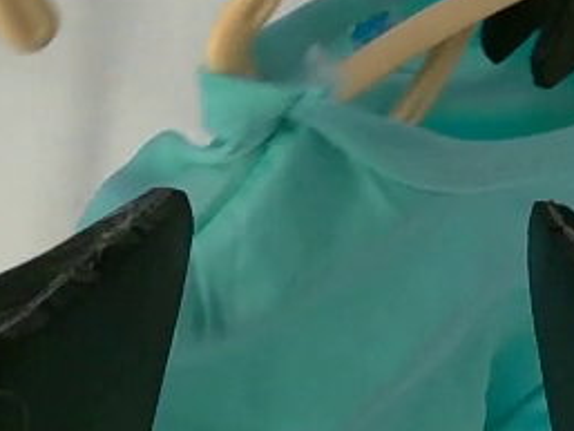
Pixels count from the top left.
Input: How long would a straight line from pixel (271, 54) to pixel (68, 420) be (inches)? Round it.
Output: It comes to 4 in.
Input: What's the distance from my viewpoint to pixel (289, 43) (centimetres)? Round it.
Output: About 20 cm from the camera.
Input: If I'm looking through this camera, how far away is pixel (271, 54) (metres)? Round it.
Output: Its depth is about 0.20 m.
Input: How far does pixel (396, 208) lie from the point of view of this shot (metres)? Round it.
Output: It's roughly 0.21 m from the lens.
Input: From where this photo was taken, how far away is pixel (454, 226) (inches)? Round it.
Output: Roughly 9 in.
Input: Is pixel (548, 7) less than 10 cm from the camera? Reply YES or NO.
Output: NO
